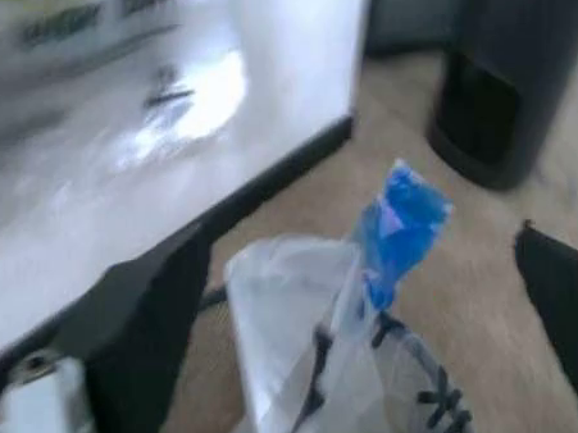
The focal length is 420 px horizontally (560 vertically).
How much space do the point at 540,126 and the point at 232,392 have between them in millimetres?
628

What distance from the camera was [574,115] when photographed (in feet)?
3.291

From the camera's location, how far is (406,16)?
105.8 centimetres

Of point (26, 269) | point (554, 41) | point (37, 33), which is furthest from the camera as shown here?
point (554, 41)

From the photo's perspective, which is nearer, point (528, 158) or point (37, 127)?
point (37, 127)

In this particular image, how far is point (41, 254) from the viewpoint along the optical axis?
1.562 feet

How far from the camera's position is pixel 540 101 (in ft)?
2.267

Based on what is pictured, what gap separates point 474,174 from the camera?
79.7 centimetres

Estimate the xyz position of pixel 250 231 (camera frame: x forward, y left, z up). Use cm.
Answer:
(68.9, 6.0, -1.9)

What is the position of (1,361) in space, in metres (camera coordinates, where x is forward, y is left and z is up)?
(0.491, 0.320, -0.123)

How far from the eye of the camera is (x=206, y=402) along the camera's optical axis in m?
0.524

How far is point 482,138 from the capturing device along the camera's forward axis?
76.6 centimetres

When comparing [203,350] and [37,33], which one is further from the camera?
[203,350]

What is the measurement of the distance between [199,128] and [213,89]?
1.39 inches

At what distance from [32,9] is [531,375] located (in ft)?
2.154

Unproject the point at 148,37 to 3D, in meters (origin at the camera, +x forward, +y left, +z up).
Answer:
(0.400, 0.127, 0.122)

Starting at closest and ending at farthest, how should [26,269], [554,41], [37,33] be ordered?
[37,33] < [26,269] < [554,41]

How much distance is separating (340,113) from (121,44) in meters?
0.449

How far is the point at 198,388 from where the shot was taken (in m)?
0.533

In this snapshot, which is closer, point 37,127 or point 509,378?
point 37,127

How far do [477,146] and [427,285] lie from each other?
0.261 meters

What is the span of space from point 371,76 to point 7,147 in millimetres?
806

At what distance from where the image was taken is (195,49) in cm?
42.9
